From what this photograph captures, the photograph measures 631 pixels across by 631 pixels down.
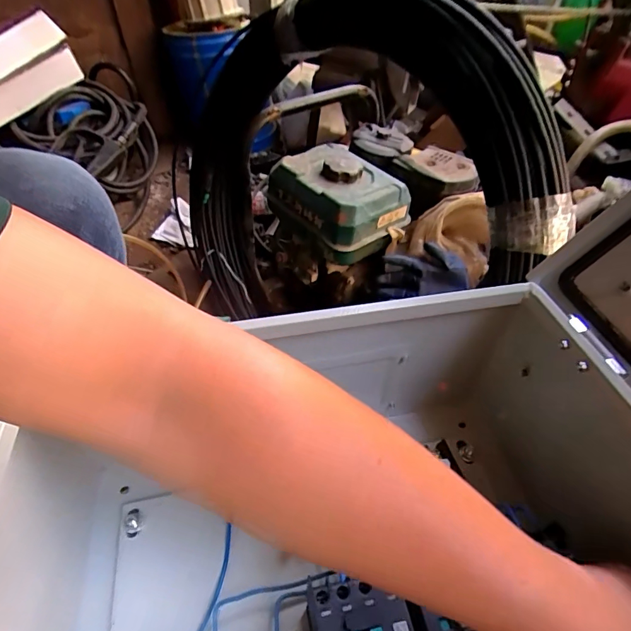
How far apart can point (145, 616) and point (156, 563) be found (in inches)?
1.46

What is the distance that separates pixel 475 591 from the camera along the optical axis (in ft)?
0.605

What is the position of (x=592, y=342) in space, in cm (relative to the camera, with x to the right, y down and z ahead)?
(19.2, 1.9, 29.3)

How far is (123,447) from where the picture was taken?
0.600ft

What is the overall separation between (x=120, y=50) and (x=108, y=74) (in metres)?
0.095

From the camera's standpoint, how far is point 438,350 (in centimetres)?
40.0

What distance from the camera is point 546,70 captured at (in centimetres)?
220.4

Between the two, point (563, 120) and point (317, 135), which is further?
point (317, 135)

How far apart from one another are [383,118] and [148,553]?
4.266 ft

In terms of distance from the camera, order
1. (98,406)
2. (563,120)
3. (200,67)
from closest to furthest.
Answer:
1. (98,406)
2. (563,120)
3. (200,67)

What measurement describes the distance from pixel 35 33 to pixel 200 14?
476 mm

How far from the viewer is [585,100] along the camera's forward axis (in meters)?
0.919

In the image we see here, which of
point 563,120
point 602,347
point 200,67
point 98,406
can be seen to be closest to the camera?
point 98,406

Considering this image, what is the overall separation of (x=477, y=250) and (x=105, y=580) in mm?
815

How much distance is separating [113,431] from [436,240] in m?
0.696

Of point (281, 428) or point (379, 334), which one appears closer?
point (281, 428)

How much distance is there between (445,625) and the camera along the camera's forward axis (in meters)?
0.251

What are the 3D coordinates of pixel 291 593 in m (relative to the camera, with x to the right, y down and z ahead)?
(-0.019, 0.219, 0.333)

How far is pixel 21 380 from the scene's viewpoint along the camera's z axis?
6.07 inches

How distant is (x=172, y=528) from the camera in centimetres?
37.3

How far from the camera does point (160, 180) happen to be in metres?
1.349

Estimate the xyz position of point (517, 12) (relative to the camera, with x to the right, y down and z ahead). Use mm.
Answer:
(347, -521, 726)
